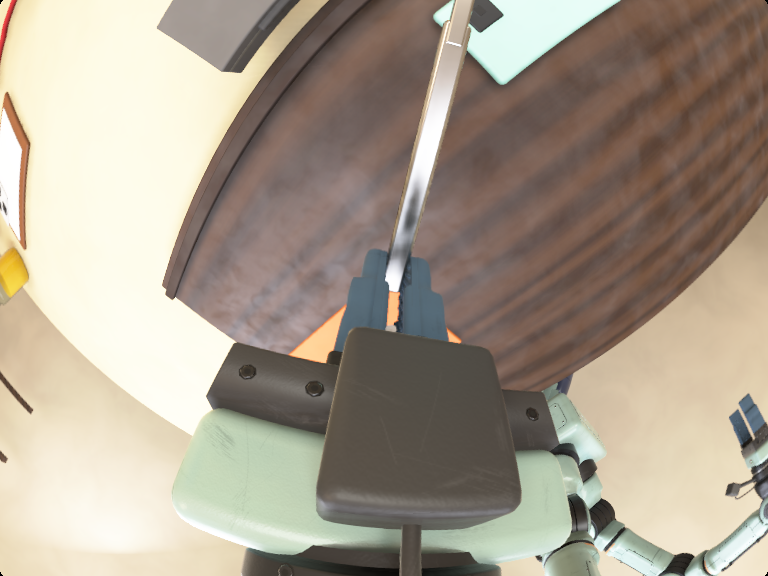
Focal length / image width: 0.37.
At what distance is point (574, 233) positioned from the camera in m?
0.238

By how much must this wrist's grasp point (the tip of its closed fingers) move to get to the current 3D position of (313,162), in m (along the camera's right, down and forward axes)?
(-0.064, -0.097, 0.062)

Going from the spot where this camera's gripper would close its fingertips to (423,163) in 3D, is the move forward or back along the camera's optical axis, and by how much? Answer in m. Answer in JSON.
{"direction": "back", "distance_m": 0.041}

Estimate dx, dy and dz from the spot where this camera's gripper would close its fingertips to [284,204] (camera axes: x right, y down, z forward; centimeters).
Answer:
(-9.5, -6.8, 8.5)

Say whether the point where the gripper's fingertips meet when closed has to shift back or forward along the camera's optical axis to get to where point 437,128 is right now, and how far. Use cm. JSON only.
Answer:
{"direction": "back", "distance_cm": 5.1}

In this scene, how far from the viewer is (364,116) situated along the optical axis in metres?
0.196

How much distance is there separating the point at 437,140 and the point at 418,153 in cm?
1.0

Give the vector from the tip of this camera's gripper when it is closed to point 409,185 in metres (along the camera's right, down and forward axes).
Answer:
(0.006, -0.039, -0.035)

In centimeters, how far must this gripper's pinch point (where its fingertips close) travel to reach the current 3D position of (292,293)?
17.9

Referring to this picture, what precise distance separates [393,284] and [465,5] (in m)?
0.142

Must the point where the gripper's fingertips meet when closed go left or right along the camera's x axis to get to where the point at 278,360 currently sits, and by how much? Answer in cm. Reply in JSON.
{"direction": "left", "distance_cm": 3.3}

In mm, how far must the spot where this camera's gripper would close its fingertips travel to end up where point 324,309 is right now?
173

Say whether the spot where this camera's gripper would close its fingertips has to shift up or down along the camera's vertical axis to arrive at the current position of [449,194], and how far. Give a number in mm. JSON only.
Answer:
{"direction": "up", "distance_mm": 71}

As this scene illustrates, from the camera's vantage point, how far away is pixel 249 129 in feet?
0.639

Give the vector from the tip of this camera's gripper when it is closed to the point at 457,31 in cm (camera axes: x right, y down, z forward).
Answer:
(2.4, -9.5, -7.8)

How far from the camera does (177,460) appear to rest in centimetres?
106.0

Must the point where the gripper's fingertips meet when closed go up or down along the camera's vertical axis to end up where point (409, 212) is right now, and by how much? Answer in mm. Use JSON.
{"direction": "up", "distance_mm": 28}

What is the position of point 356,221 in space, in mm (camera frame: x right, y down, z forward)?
(-24, -59, 250)

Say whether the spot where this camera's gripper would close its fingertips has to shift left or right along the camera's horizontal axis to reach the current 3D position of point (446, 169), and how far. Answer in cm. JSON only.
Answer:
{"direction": "right", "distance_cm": 4.6}
